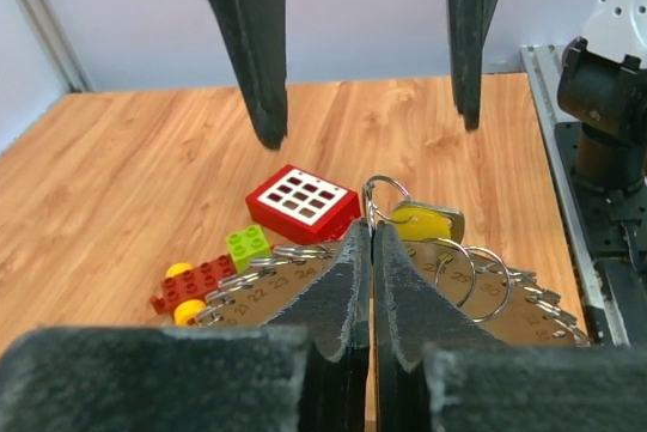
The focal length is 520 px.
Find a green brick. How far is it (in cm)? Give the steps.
Pixel: (248, 242)
Edges: (230, 255), (266, 239)
Size in the image = sqrt((266 - 230)^2 + (255 - 239)^2) = 39 px
True size: about 3.2 cm
Distance = focal length * true size / size in the image = 520 * 3.2 / 39 = 42.7 cm
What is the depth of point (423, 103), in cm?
67.7
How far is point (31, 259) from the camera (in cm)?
52.8
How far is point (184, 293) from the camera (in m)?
0.433
